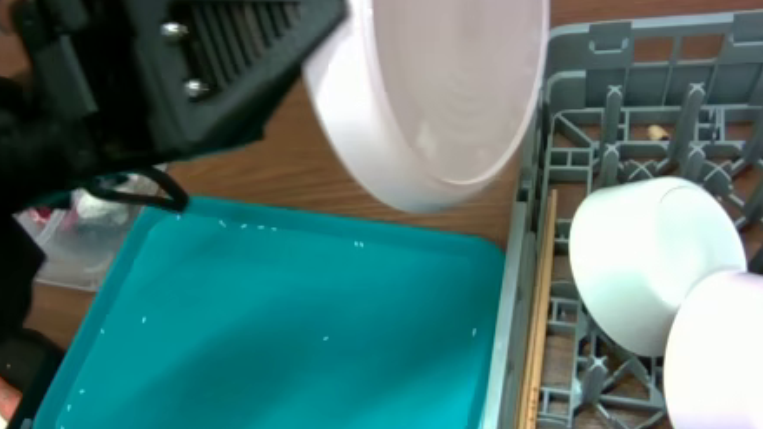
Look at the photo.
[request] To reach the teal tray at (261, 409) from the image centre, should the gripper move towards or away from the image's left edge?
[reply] towards
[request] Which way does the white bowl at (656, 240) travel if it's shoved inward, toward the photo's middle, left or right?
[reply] left
